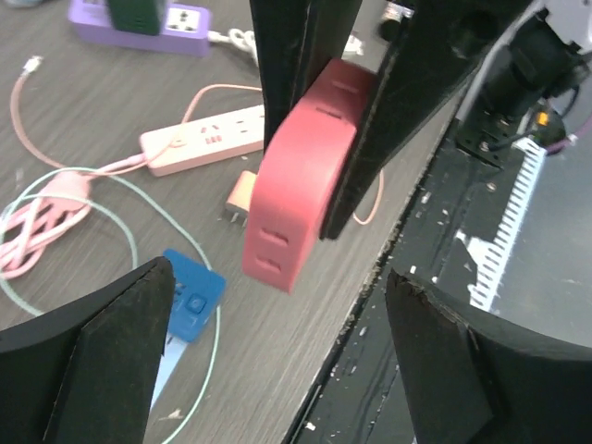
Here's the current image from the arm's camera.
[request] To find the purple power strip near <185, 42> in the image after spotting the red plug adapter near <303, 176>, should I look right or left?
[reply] left
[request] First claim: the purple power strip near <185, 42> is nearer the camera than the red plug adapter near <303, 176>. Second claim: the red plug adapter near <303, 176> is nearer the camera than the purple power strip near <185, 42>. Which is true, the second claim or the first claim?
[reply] the second claim
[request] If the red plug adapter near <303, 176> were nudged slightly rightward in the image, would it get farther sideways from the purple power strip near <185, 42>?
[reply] yes
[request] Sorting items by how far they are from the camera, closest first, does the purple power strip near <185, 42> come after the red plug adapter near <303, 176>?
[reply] yes
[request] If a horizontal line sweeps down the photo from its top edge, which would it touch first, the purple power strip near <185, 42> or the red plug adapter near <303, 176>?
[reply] the purple power strip
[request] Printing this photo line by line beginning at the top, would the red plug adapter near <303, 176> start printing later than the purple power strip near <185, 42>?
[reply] yes
